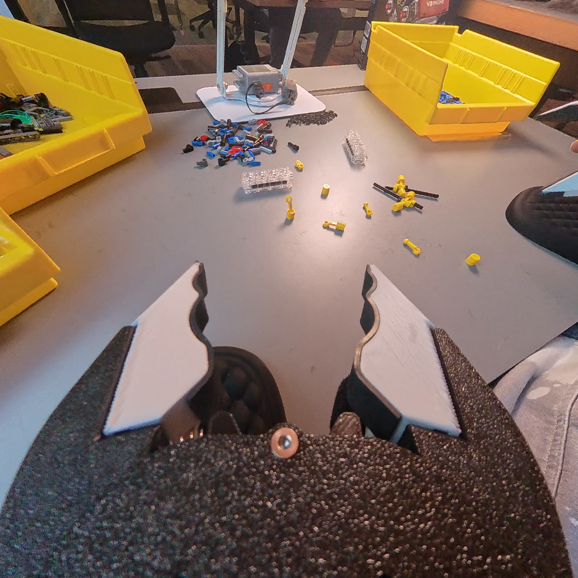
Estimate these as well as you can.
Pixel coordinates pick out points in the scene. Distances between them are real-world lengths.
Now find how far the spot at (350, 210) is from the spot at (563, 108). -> 221 mm
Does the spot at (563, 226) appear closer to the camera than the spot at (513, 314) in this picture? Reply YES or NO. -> NO
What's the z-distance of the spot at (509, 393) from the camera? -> 186 mm
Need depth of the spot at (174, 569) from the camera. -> 37 mm
